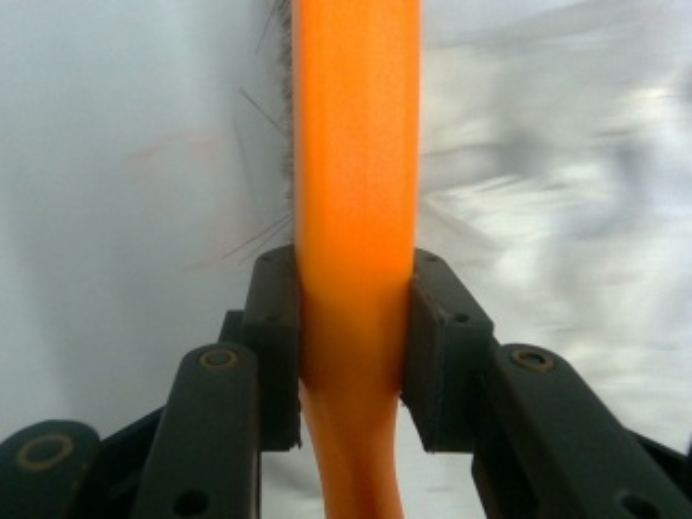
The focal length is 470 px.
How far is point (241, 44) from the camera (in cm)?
15.8
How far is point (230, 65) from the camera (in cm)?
15.8
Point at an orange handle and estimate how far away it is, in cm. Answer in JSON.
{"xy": [353, 35], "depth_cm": 7.8}
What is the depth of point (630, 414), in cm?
16.3
